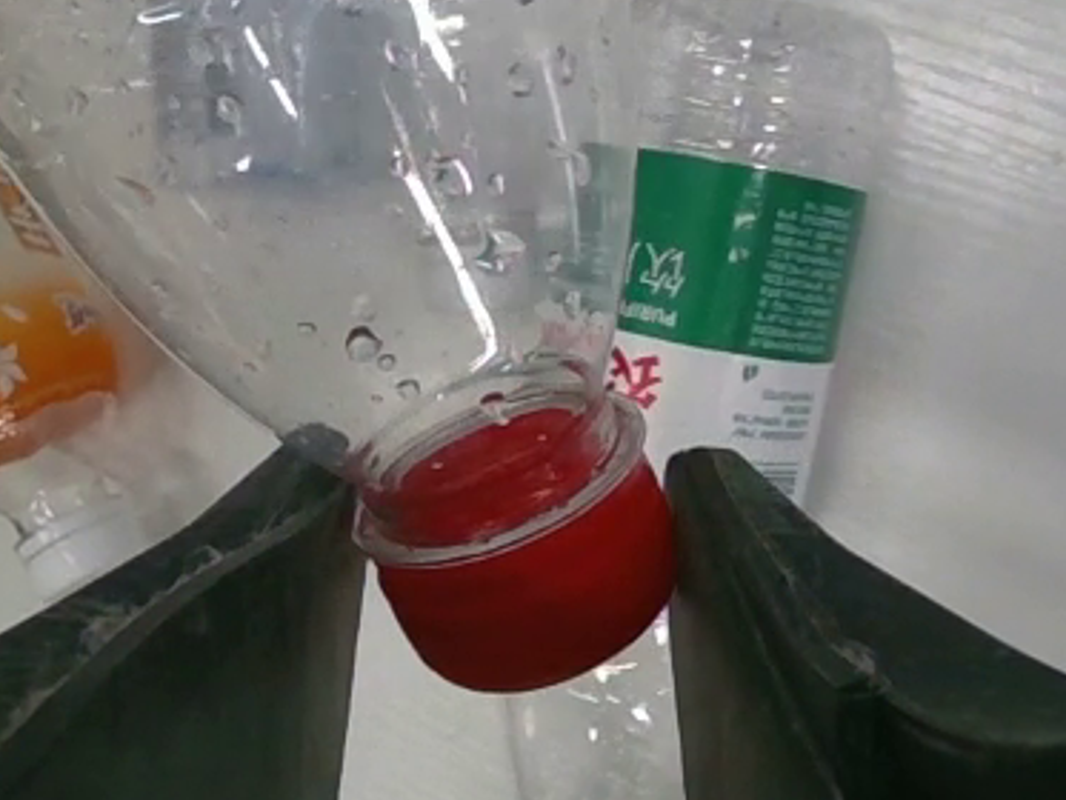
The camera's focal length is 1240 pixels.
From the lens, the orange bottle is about 12 inches away.
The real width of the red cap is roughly 1 inch.
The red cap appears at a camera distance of 5 inches.
